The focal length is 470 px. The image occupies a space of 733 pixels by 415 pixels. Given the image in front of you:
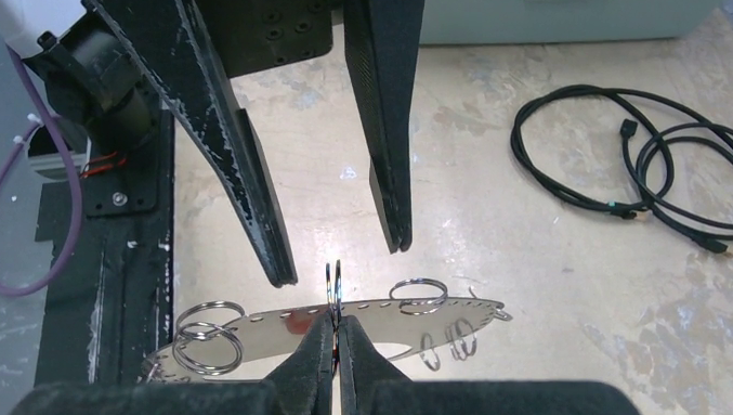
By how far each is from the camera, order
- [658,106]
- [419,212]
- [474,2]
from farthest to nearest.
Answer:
1. [658,106]
2. [474,2]
3. [419,212]

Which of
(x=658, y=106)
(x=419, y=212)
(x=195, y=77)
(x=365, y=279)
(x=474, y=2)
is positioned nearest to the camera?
(x=195, y=77)

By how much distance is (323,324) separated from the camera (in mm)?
124

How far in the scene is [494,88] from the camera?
55.8 centimetres

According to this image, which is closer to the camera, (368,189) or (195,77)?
(195,77)

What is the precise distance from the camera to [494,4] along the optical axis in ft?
1.725

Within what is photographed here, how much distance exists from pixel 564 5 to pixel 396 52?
496mm

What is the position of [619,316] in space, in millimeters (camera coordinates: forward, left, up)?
(434, -230, -100)

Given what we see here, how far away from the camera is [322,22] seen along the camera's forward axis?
15.5cm

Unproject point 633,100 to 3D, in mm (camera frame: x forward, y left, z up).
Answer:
(561, -308, 123)

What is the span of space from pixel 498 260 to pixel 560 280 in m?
0.059

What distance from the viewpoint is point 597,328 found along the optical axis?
42.7 cm

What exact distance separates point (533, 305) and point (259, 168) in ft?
1.203

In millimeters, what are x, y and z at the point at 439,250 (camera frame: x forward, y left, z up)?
(456, -69, -42)

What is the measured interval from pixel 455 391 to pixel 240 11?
5.29 inches

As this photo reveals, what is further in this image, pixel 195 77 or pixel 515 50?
pixel 515 50

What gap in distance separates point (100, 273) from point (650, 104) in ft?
2.021

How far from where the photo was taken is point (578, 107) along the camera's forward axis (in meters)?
0.552

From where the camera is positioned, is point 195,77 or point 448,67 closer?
point 195,77

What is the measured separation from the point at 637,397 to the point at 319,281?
11.42 inches

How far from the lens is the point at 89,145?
47.0 cm

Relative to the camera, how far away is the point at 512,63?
0.579 m

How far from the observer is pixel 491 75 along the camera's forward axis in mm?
568
